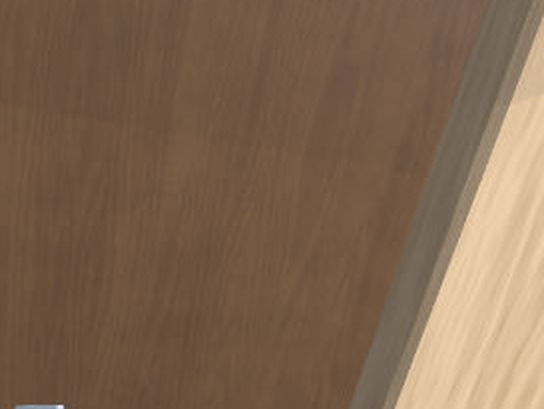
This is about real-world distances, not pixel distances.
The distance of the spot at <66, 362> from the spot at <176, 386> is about 0.15 meters.
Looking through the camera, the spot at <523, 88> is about 0.20 meters away.
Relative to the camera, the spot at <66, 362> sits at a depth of 1.51 meters.
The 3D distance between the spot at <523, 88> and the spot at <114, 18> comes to 1.04 meters.
